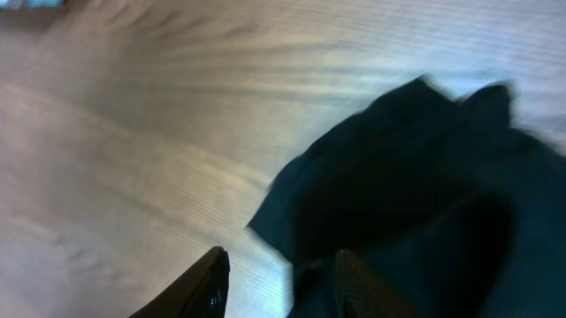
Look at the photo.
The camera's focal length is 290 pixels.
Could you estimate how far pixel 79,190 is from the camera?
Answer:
About 333 mm.
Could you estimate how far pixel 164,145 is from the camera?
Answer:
About 284 mm.
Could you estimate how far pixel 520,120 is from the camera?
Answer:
About 183 mm.
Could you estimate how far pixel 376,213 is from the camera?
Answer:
About 202 mm.
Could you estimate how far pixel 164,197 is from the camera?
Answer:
About 289 mm.
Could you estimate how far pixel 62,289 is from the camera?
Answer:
About 357 mm.
